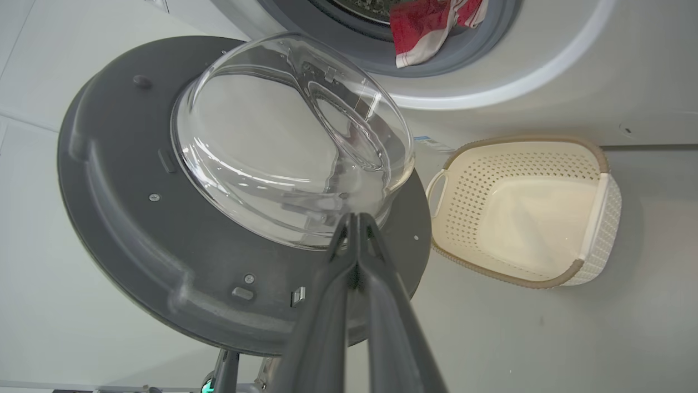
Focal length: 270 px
### Does pixel (388, 60) lie farther from the camera than pixel (593, 82)? Yes or no?
Yes

### How much more depth does pixel (637, 193) have than pixel (636, 20)? Measure in m.
0.192

### If I'm looking through this camera, how far away is pixel (628, 102)? Measure in m.
0.335

### What's the as-the-crow-flies distance from pixel (593, 82) to pixel (628, 102)? Measure in m.
0.058

### What's the depth to pixel (520, 117)? Measure in m.
0.466

### What's the as-the-crow-flies distance from pixel (388, 60) to pixel (637, 193)? Measure in m.
0.461

### How far off is pixel (345, 40) from whoever took this picture? Measure in m.
0.479

